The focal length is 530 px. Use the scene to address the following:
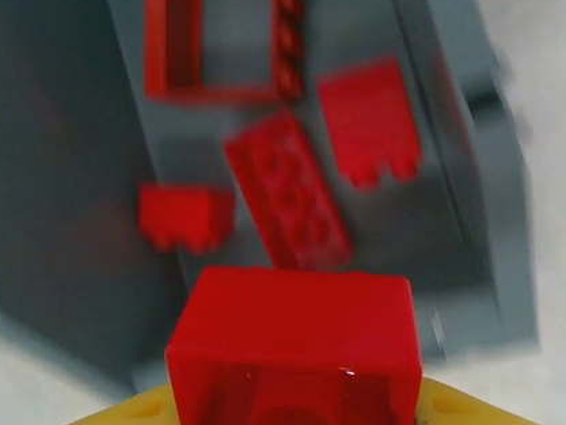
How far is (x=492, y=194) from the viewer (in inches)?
4.60

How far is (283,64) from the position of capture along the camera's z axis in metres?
0.215

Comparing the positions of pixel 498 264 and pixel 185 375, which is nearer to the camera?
pixel 185 375

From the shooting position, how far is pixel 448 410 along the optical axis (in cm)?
7.7

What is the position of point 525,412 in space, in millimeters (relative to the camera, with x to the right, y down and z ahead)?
(102, 84, 222)

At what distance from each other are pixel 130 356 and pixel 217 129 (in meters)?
0.109

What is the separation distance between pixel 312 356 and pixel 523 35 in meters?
0.203

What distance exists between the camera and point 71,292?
179mm

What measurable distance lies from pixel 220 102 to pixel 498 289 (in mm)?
138

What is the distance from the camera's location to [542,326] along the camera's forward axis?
21.9cm

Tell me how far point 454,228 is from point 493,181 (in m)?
0.114

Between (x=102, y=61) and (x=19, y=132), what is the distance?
0.077m

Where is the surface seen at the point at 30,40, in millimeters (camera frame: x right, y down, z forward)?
(-93, -64, 196)

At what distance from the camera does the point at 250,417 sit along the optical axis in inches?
2.51

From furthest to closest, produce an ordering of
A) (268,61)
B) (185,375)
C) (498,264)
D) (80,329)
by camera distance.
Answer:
(268,61) → (80,329) → (498,264) → (185,375)

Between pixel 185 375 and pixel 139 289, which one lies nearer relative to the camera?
pixel 185 375

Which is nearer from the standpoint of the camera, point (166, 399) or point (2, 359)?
point (166, 399)

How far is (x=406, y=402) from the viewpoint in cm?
6.1

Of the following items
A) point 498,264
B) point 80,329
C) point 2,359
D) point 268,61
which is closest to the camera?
point 498,264

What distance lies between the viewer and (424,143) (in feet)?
0.739

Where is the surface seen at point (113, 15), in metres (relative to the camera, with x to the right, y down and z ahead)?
(-0.083, -0.097, 0.262)

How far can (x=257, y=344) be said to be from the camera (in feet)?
0.204

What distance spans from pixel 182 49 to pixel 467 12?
147 mm
